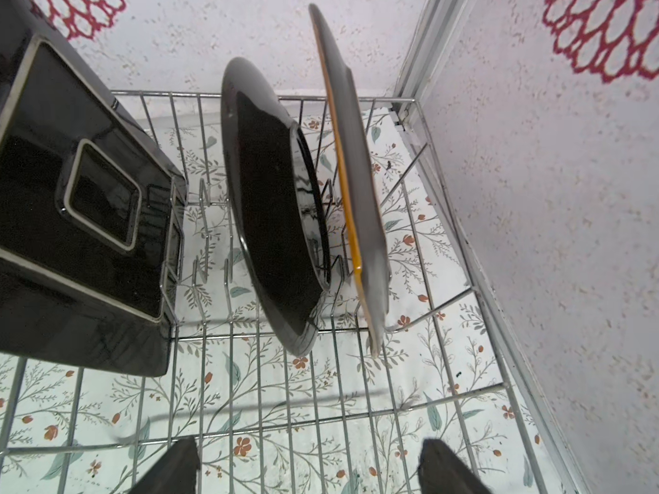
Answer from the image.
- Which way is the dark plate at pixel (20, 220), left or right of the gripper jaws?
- Left
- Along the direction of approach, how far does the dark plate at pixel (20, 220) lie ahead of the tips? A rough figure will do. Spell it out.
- Ten centimetres
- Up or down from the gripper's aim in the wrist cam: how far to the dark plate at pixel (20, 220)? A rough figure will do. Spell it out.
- Four centimetres up
